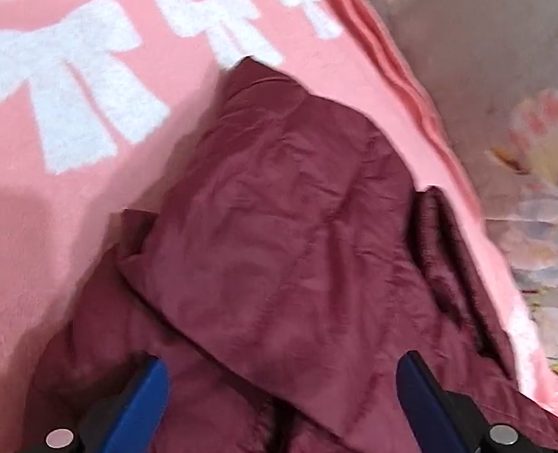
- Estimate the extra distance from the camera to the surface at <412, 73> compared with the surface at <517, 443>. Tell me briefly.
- Something like 36.6 cm.
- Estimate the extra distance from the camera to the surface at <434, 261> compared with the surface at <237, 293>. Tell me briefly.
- Something like 14.5 cm.
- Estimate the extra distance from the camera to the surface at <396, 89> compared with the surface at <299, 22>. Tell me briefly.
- Something like 10.3 cm.
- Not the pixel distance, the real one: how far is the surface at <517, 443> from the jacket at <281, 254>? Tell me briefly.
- 12.5 cm
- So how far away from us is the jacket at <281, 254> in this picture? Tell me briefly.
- Looks like 17.2 cm.
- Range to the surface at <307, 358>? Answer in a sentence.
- It's about 15.1 cm away.
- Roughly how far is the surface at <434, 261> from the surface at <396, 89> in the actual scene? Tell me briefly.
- Straight line: 23.8 cm.
